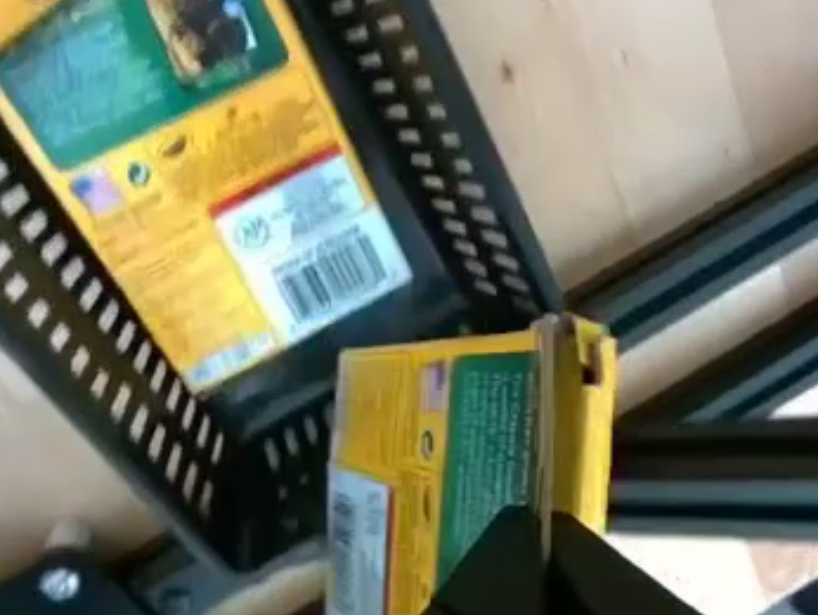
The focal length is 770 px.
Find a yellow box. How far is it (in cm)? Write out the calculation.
Position in the image: (143, 69)
Opposite edges: (67, 207), (299, 38)
Size in the image = sqrt((299 - 67)^2 + (207 - 38)^2) = 287 px
True size ≈ 7.5 cm
Depth = focal length * true size / size in the image = 770 * 7.5 / 287 = 20.1 cm
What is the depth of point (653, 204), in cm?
26.6
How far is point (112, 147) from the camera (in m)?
0.196
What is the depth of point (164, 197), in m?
0.205
